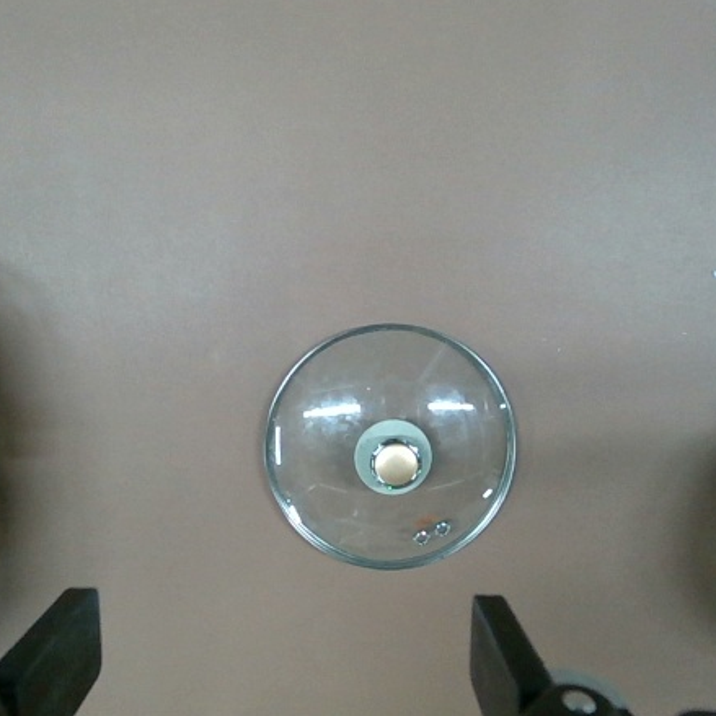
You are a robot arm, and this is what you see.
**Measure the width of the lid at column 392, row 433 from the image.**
roughly 240 mm

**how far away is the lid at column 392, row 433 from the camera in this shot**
roughly 566 mm

